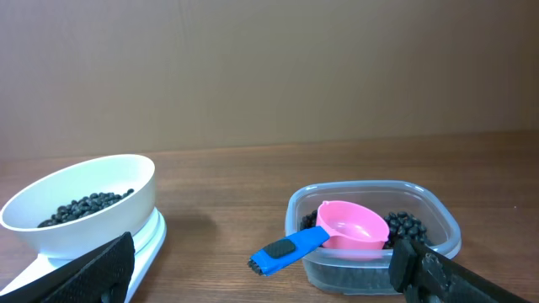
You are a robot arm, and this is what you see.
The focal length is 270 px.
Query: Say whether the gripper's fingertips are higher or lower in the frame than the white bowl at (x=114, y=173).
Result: lower
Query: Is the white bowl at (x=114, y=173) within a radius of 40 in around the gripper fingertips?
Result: yes
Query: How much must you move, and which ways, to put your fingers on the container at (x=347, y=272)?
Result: right 2.9 in / down 5.2 in / forward 4.3 in
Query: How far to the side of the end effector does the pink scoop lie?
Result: right 3.9 in
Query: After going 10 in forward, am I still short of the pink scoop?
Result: no
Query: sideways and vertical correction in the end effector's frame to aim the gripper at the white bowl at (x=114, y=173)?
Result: left 9.2 in / down 5.3 in
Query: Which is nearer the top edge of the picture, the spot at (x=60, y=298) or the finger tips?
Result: the finger tips
